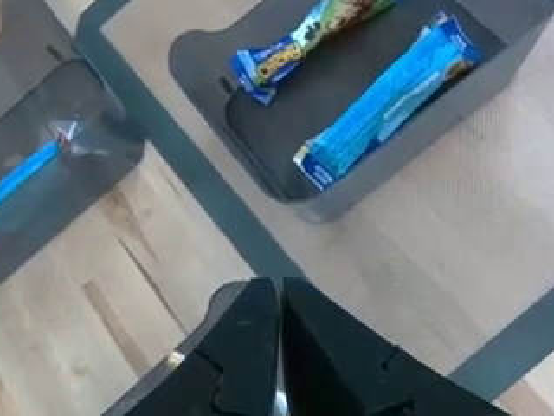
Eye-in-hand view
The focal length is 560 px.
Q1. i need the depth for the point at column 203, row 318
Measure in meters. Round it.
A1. approx. 0.38 m

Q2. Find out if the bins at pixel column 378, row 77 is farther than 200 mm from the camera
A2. yes

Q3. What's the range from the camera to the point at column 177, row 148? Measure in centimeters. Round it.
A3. approx. 42 cm

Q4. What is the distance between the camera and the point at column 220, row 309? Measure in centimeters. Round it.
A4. approx. 37 cm

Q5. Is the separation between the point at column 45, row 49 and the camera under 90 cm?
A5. yes

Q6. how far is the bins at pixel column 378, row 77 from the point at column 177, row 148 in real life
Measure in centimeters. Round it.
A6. approx. 15 cm

